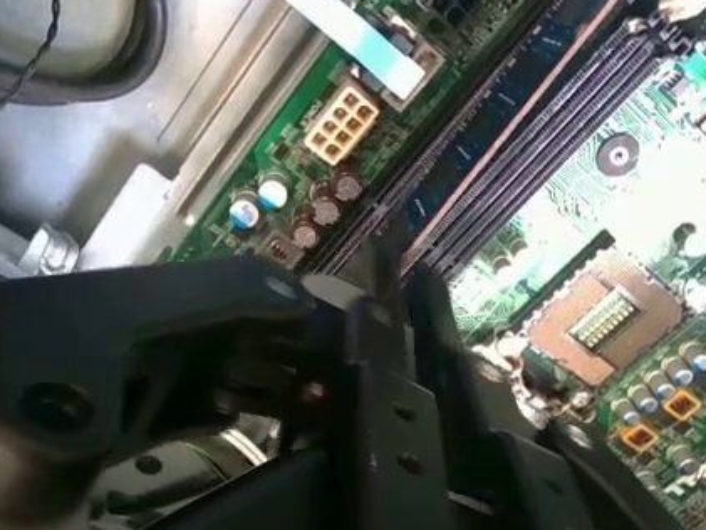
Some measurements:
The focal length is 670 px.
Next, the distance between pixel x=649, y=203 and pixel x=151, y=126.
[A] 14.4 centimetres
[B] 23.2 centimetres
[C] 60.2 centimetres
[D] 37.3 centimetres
[A]
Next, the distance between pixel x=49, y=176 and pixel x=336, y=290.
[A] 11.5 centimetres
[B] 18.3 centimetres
[A]
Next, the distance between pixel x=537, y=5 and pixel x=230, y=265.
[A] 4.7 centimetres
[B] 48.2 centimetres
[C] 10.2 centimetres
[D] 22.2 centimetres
[C]
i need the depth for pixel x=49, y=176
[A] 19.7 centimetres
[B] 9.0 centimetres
[A]
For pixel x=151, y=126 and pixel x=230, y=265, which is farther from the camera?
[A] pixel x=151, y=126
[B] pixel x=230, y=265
[A]
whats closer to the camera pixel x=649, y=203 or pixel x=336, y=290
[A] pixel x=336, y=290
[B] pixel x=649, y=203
[A]
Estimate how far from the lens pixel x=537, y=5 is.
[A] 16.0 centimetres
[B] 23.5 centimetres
[A]
